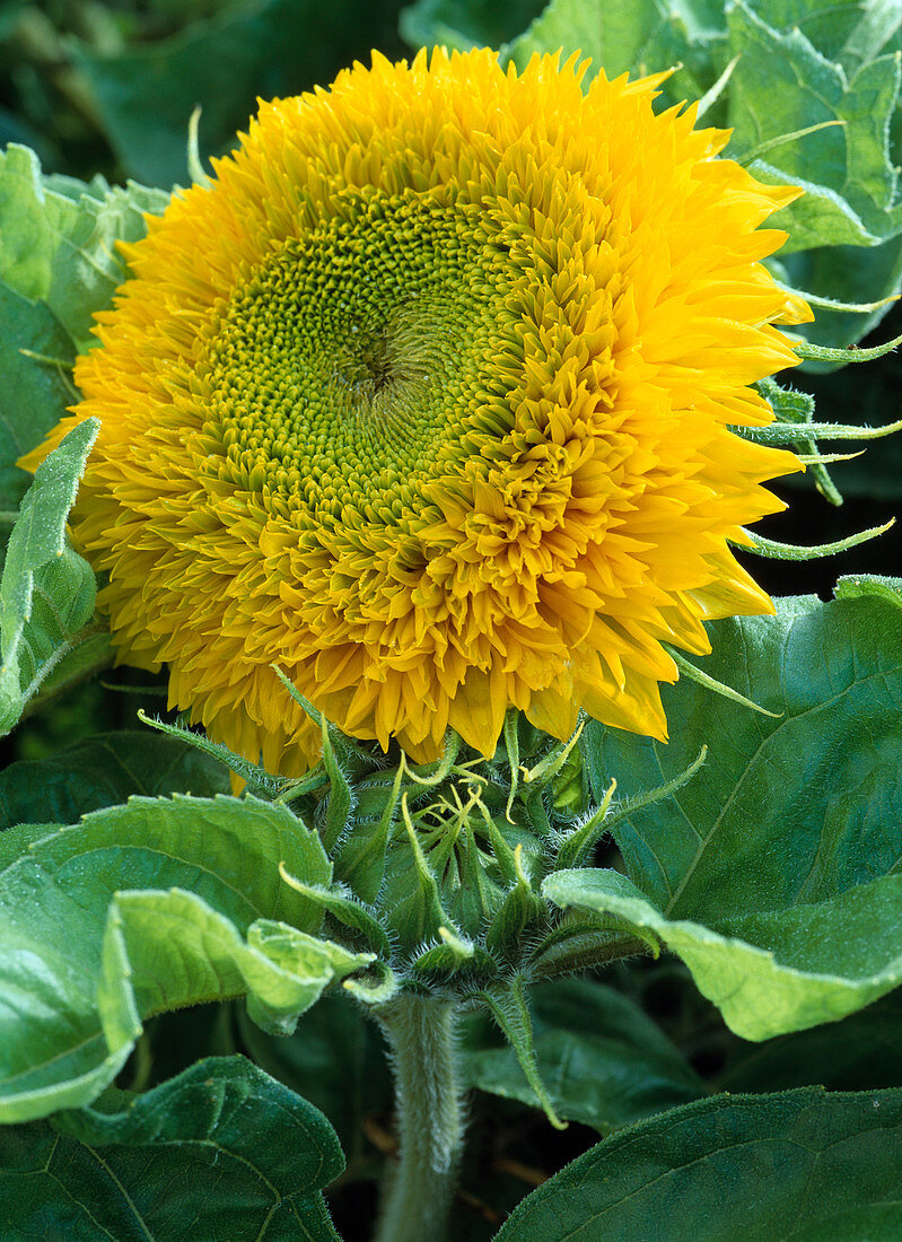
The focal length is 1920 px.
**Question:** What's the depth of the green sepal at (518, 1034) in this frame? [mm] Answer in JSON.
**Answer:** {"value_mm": 338}

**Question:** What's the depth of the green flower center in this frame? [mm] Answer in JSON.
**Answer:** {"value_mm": 397}

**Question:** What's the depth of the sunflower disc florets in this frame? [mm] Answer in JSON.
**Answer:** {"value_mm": 372}

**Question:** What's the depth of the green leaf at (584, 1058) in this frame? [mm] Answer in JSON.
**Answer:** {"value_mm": 440}

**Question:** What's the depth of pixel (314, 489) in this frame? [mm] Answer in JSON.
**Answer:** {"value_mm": 371}

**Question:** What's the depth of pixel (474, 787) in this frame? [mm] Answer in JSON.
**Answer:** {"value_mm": 353}

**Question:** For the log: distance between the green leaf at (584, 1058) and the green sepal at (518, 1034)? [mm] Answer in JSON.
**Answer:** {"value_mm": 107}

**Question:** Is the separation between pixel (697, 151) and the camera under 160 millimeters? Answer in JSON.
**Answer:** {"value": false}

